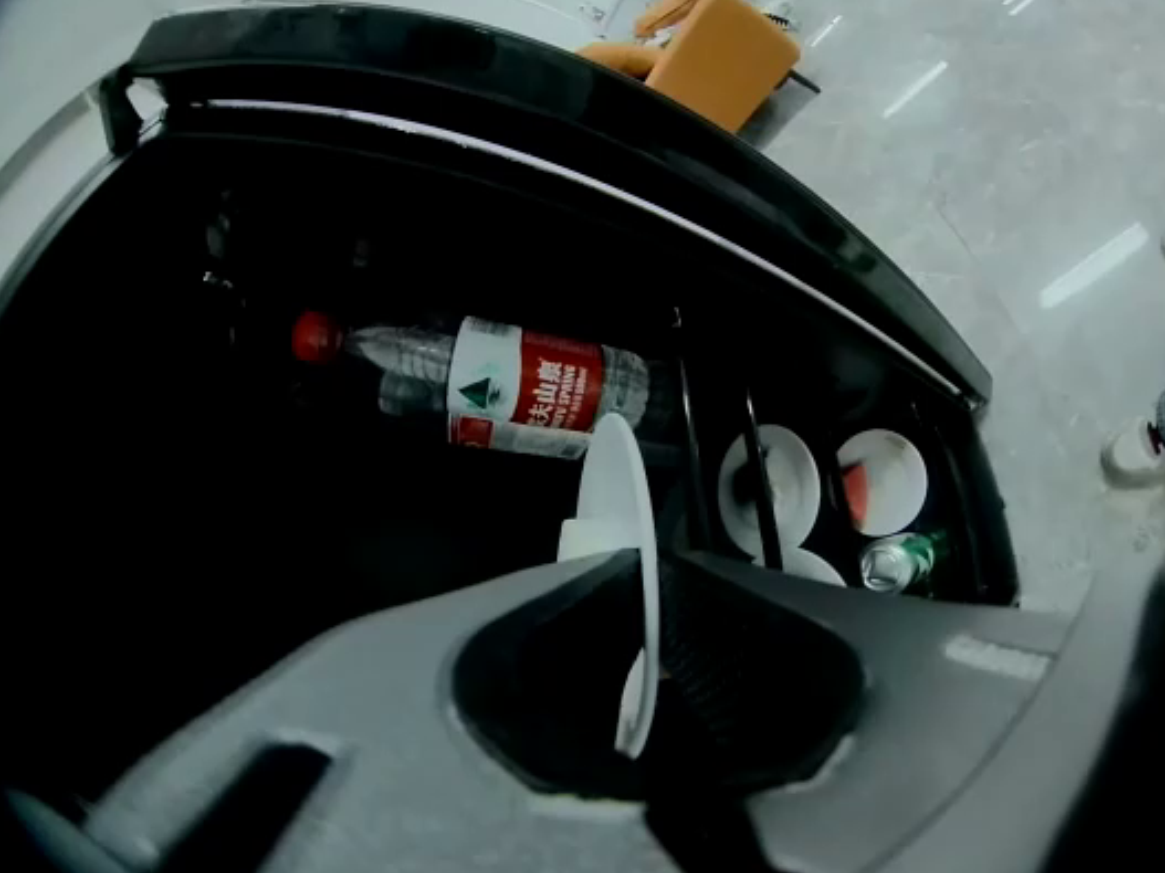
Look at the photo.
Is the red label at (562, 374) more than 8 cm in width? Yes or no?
no
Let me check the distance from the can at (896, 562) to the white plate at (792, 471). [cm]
15.6 cm
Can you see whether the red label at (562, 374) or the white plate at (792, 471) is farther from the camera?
the white plate
